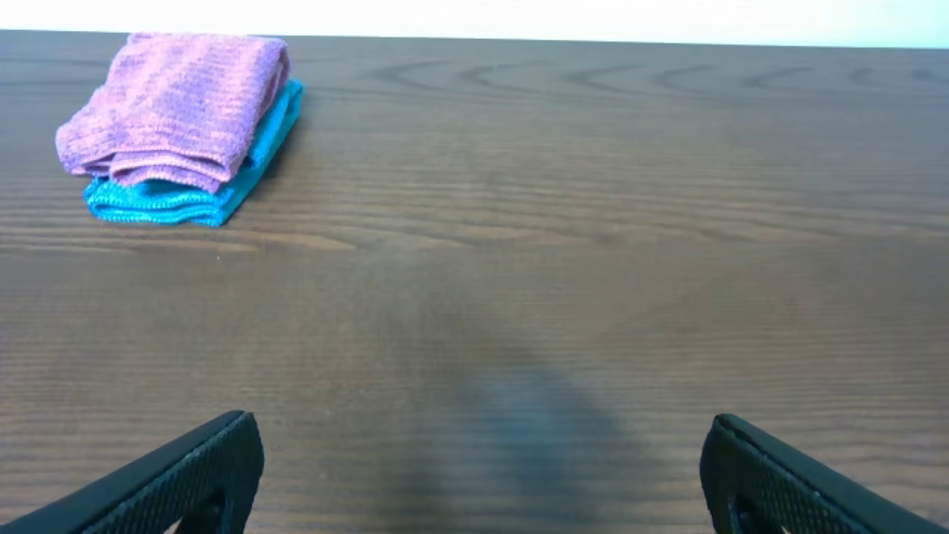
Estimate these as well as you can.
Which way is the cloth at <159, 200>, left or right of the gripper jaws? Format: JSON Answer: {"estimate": "left"}
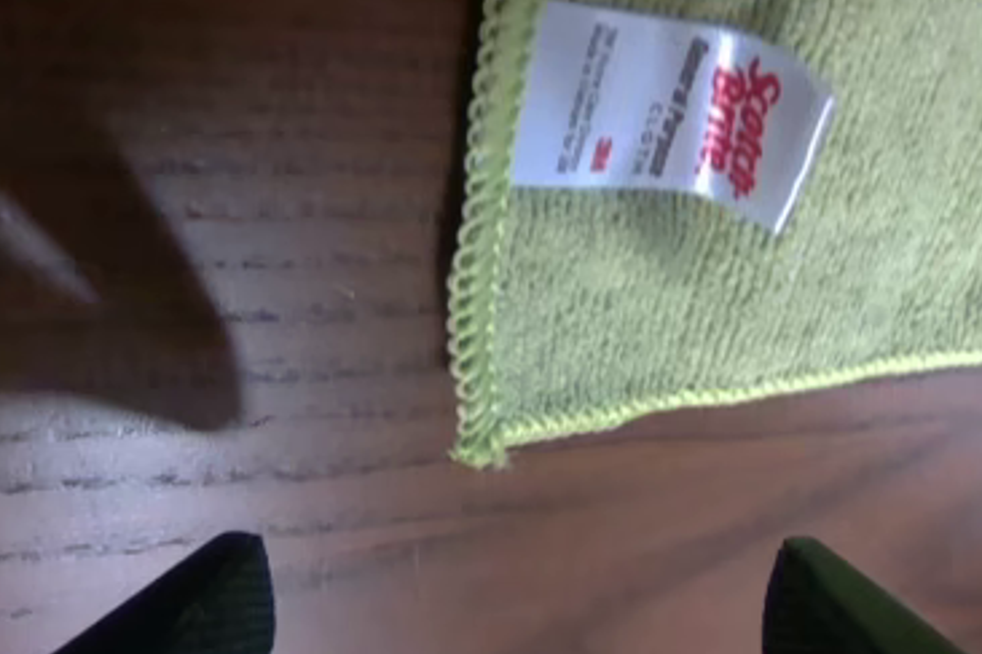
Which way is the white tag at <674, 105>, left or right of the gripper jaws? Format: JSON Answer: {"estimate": "right"}
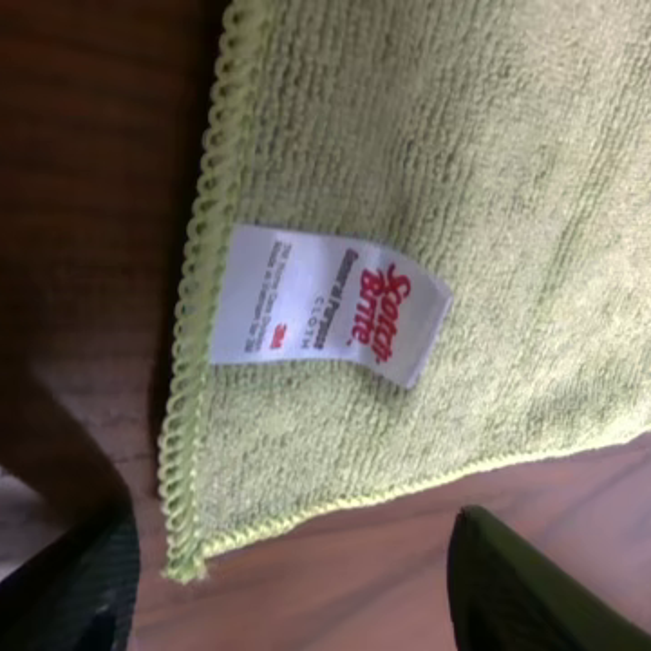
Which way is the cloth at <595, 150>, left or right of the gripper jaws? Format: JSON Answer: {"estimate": "right"}
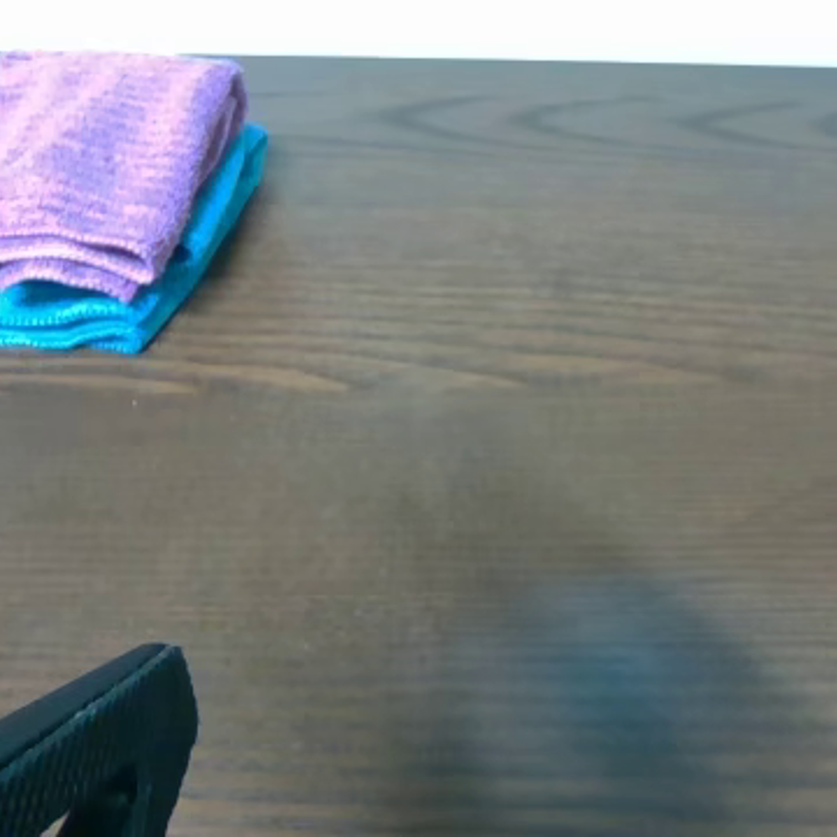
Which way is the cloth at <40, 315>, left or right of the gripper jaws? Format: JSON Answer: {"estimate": "left"}
